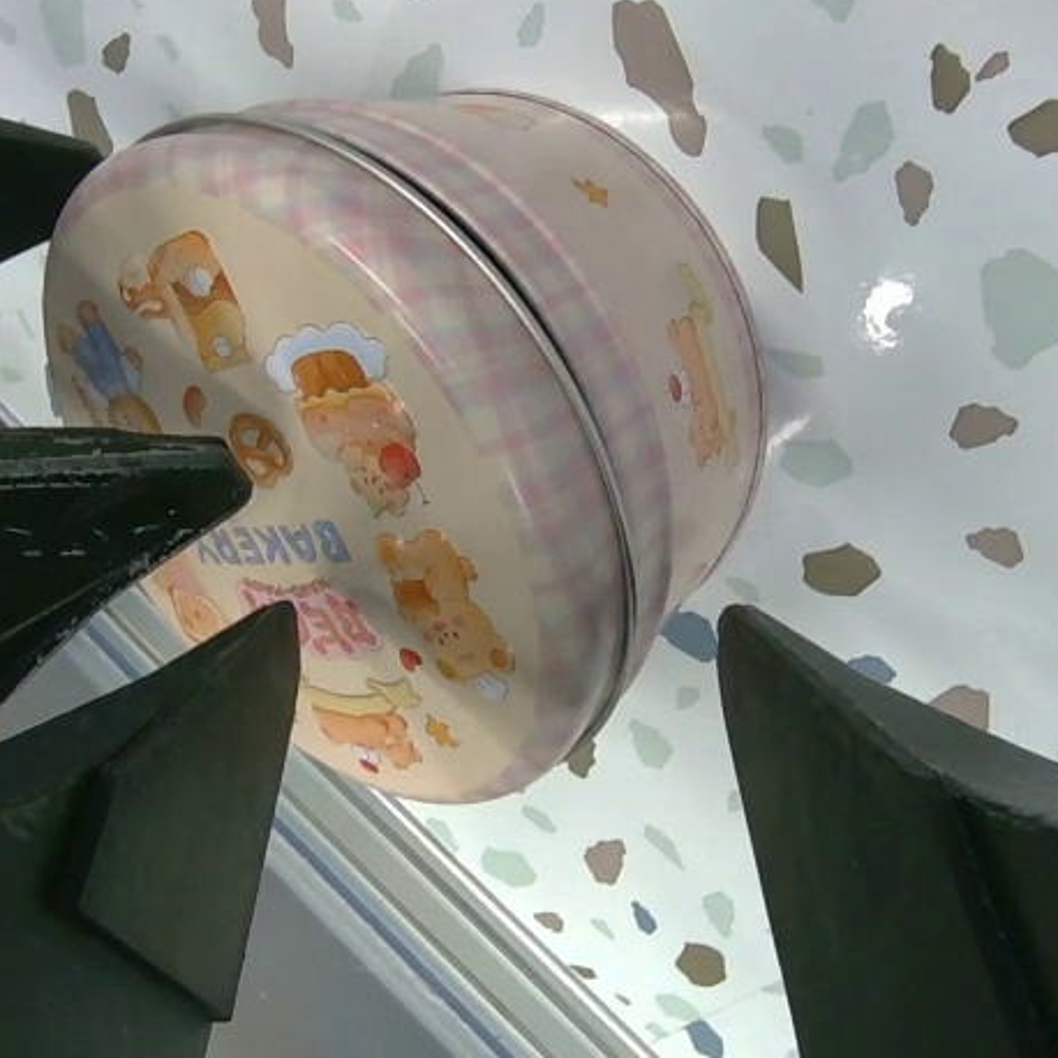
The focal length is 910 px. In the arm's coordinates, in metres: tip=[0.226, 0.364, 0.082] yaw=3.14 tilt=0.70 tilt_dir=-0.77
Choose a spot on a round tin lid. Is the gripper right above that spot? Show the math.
Round tin lid: at (248, 289)
Spot straight below the gripper: (506, 626)
Offset right in the image ≈ -0.036 m
Offset up in the image ≈ 0.053 m
Image right, in the arm's axes = (cos(yaw), sin(yaw)) = (cos(3.14), sin(3.14)) = (-1.000, 0.002)
Image up, in the arm's axes = (-sin(yaw), cos(yaw)) = (-0.002, -1.000)
Move = offset right × image right + offset up × image up = -0.036 × (-1.000, 0.002) + 0.053 × (-0.002, -1.000) = (0.036, -0.053) m
New position = tip + move = (0.226, 0.364) + (0.036, -0.053) = (0.262, 0.311) m
Length of the move = √(0.036² + (-0.053)²) = 0.064 m
Lined up (within 0.02 m)? 0.064 ≥ 0.02, so no
